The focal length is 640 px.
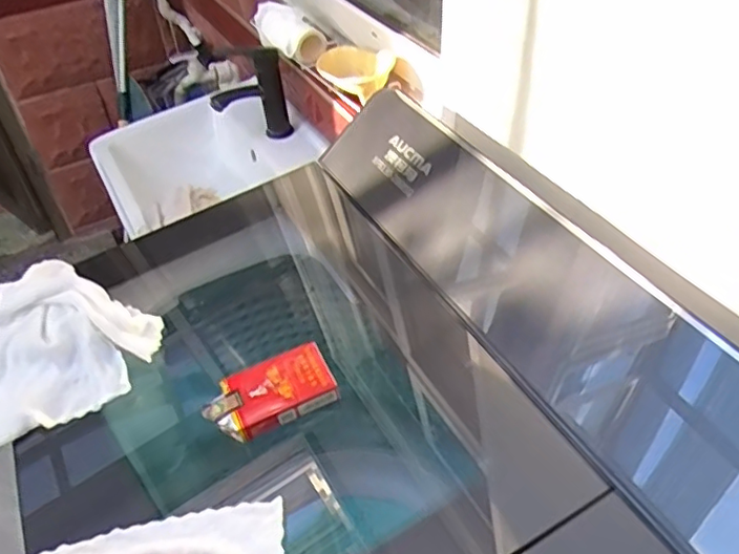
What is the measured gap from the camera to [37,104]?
207.1 centimetres

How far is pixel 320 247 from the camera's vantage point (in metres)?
2.179

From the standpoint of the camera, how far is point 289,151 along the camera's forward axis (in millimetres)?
1149

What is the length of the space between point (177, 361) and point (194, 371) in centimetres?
3.4

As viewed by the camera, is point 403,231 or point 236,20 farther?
point 236,20

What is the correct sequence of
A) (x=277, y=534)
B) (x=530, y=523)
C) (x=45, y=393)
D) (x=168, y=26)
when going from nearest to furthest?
1. (x=277, y=534)
2. (x=45, y=393)
3. (x=168, y=26)
4. (x=530, y=523)

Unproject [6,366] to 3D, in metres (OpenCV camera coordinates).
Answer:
(-0.346, 0.086, 0.615)

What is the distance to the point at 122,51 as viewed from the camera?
1.474 metres

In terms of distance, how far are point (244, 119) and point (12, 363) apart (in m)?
0.597

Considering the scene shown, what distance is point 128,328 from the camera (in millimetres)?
615

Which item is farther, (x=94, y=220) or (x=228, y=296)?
(x=94, y=220)

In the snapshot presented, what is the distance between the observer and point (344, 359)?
280.7 cm

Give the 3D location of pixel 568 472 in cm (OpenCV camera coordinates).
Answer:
(58.0, 57.1, 188.0)

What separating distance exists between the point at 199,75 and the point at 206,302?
0.662 meters

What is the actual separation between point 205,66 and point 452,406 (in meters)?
1.256

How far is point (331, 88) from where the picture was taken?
0.978m

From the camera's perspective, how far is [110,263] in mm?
723

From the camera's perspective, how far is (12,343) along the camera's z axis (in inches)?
24.34

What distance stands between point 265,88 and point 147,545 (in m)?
0.800

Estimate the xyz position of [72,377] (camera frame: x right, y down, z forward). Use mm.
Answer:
(-273, 92, 594)

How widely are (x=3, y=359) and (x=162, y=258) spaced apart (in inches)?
7.62

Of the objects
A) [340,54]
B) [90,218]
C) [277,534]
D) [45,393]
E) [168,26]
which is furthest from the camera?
[90,218]

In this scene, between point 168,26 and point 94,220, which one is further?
point 94,220
